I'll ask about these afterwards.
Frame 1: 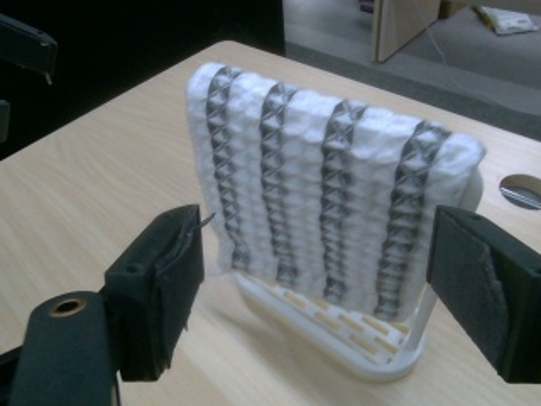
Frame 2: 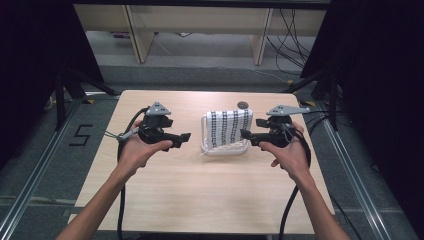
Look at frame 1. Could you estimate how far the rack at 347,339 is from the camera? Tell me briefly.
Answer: About 267 mm.
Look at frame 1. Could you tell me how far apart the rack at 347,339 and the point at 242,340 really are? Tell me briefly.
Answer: Roughly 84 mm.
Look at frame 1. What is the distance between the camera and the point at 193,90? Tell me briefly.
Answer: About 187 mm from the camera.
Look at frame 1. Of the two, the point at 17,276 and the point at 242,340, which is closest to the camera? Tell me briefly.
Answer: The closer one is the point at 242,340.
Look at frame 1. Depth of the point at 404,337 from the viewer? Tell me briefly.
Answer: 265 mm.
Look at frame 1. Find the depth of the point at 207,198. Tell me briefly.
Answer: The camera is 230 mm from the point at 207,198.
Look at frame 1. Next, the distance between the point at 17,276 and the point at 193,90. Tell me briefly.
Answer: Roughly 305 mm in a straight line.
